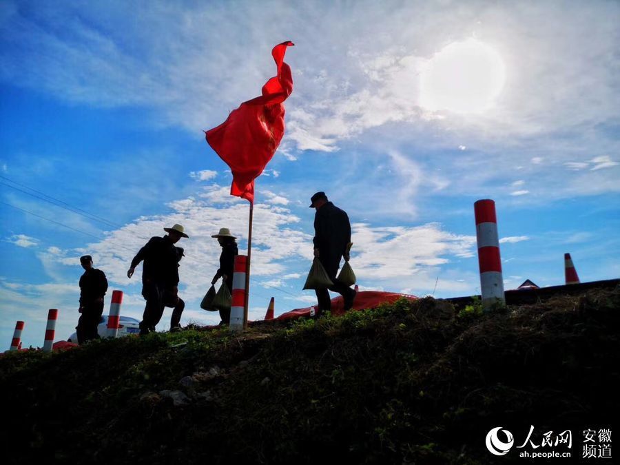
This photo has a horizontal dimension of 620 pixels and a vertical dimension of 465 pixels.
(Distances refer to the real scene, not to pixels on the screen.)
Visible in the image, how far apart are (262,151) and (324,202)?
4.30 ft

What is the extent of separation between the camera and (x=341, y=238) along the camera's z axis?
285 inches

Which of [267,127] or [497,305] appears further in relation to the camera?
[267,127]

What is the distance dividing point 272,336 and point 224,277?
138 inches

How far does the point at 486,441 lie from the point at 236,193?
209 inches

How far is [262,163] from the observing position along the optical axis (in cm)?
724

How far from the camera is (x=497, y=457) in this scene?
8.10ft

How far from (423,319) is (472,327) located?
0.53 m

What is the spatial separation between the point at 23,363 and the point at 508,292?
721 centimetres

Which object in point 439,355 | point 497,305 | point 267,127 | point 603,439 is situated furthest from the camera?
point 267,127

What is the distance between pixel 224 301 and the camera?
7465mm

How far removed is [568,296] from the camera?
4055mm

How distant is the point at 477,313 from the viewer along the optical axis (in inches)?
163

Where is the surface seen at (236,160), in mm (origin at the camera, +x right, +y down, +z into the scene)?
(-1153, -1137, 7141)

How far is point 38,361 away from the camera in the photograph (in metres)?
6.88

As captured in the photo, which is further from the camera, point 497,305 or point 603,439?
point 497,305

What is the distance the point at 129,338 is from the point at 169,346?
127cm

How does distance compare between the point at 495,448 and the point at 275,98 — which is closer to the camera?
the point at 495,448

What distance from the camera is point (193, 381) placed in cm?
429

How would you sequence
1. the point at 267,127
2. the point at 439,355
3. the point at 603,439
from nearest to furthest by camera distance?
1. the point at 603,439
2. the point at 439,355
3. the point at 267,127

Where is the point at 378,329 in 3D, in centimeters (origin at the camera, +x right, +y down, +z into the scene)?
(63, 89, 415)

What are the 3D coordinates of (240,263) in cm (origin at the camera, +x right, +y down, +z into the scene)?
(-100, 45, 655)

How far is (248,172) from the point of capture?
7.18 metres
